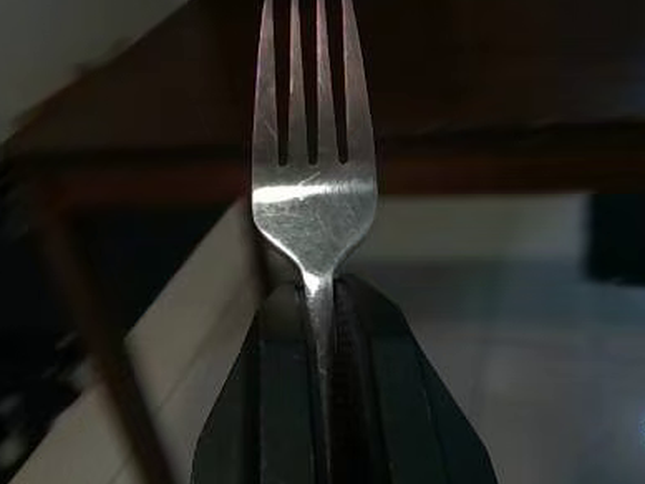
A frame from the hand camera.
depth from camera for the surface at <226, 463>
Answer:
7.1 cm
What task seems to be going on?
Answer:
A fork is being picked up or moved with a gripper.
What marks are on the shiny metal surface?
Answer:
Scratches
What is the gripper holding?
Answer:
The gripper is holding a metal fork by its handle.
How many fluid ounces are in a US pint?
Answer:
16 fluid ounces
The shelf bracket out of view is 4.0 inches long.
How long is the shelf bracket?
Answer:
The shelf bracket is 4.0 inches long.
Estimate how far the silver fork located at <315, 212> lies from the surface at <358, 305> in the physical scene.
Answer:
2.5 cm
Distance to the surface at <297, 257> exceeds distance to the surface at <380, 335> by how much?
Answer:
2.0 cm
